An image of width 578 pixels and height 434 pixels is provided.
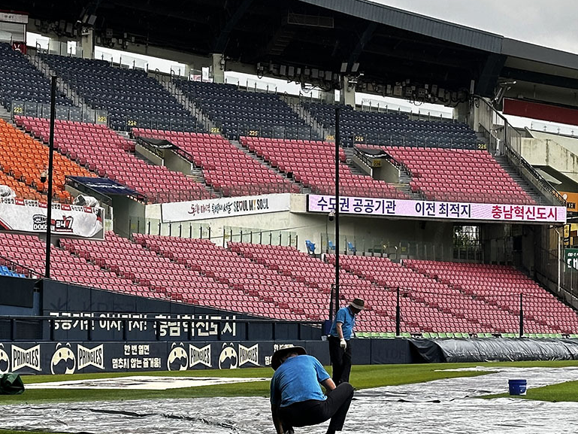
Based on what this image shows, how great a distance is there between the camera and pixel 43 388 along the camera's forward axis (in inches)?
810

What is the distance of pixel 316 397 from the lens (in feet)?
35.9

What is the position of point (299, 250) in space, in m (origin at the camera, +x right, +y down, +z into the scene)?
(0.44, 1.38, 48.41)

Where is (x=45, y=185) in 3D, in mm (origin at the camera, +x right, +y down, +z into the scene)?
(-8804, -1140, 41651)

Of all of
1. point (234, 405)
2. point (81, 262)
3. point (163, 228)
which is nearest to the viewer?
point (234, 405)

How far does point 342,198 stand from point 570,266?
435 inches

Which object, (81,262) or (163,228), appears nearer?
(81,262)

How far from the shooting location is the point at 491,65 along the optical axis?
2404 inches

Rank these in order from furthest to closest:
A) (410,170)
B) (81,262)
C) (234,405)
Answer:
(410,170) > (81,262) > (234,405)

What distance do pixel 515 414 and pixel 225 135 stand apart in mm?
40964

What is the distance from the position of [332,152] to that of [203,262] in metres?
14.9

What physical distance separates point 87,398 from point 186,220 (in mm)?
28144

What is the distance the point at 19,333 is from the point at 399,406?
13445mm

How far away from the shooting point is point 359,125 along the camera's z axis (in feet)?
192

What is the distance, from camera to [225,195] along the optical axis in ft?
155

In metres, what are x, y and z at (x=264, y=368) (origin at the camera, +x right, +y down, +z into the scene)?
(-0.65, 4.11, 31.40)

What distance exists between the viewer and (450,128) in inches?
2420

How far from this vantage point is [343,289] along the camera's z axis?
4426 centimetres

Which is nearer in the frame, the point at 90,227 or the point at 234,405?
the point at 234,405

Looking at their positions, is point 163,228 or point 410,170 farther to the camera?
point 410,170

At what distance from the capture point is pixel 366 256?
1960 inches

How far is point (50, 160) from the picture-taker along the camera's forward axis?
30.4 meters

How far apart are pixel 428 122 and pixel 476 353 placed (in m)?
27.5
